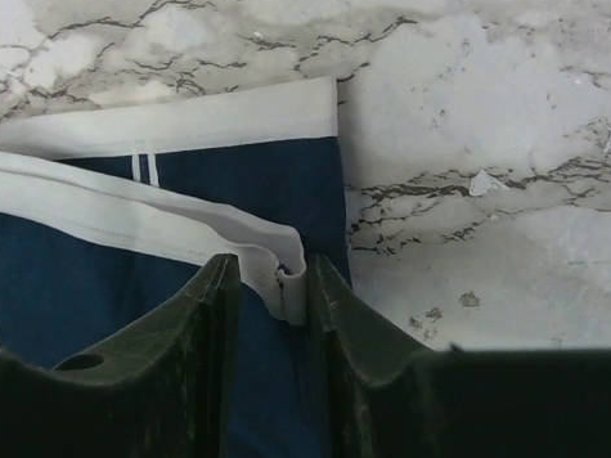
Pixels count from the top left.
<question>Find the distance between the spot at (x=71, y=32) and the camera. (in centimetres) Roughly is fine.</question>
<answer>About 17 cm.</answer>
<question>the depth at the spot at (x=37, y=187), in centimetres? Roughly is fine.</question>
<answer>About 17 cm.</answer>
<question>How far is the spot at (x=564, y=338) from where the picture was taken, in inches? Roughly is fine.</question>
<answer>About 6 in.</answer>
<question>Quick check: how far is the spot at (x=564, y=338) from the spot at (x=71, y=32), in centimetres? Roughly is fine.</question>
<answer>About 19 cm.</answer>
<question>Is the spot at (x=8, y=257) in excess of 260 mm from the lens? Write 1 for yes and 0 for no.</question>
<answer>0</answer>
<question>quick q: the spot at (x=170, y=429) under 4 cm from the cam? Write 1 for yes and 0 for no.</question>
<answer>0</answer>
